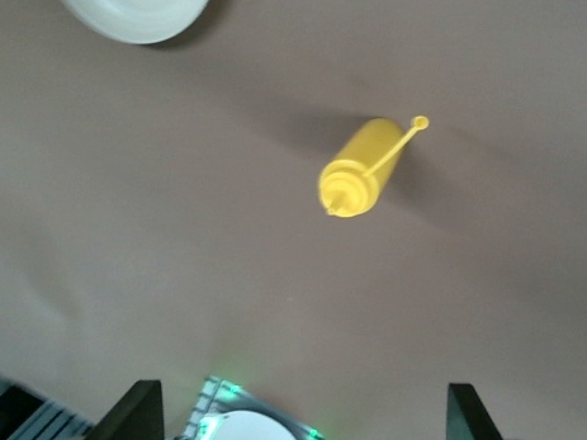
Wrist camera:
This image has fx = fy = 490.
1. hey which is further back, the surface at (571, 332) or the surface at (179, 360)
the surface at (179, 360)
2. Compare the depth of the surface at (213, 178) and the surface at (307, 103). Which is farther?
the surface at (213, 178)
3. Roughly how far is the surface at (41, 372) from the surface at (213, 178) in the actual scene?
about 54.8 centimeters
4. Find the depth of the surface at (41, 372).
about 88.8 centimeters
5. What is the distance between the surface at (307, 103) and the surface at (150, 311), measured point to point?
about 40.0 centimeters
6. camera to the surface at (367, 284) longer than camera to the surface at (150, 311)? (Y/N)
N
